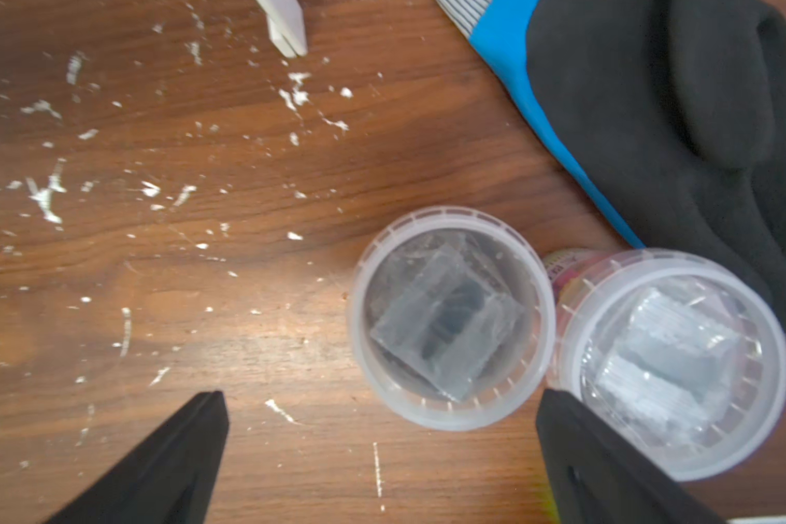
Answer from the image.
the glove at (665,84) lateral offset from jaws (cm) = 12.6 to the right
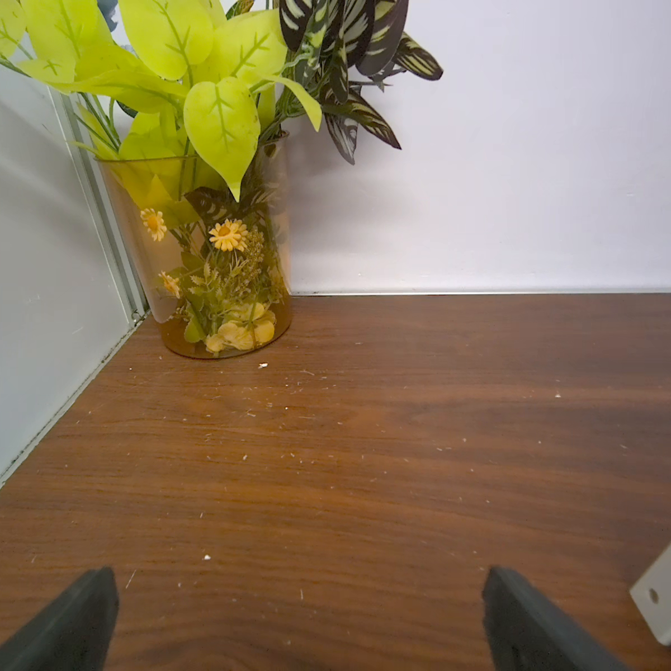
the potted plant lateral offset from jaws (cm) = 4.7 to the left
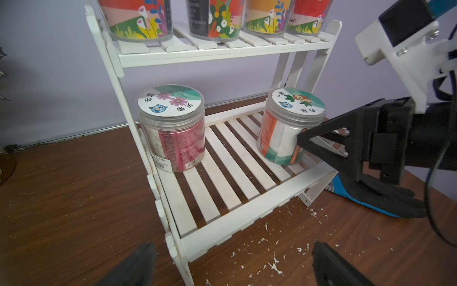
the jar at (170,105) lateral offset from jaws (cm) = 6.9 to the left
